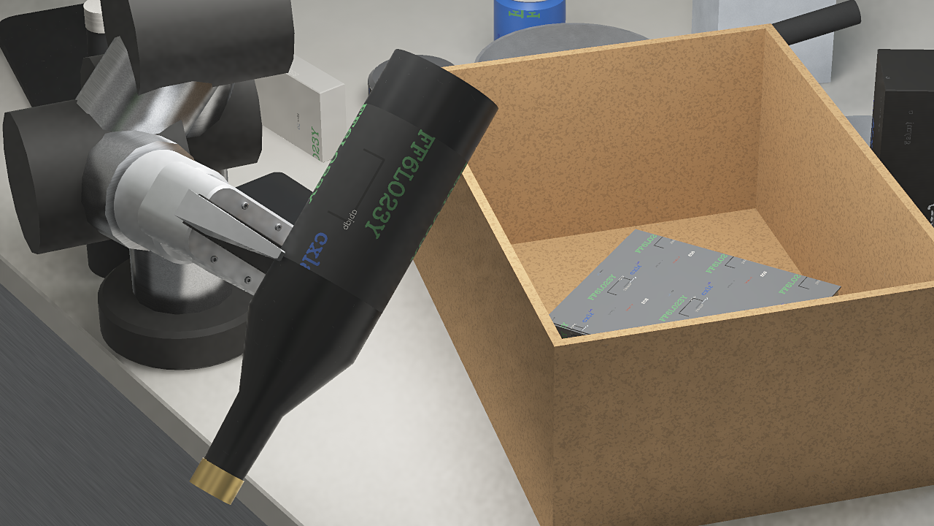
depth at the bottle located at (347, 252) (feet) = 5.6
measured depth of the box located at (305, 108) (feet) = 7.7
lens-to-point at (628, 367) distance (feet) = 6.1
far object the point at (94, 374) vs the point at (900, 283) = point at (94, 374)
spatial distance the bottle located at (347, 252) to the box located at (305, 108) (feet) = 2.2
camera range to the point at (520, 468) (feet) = 6.5
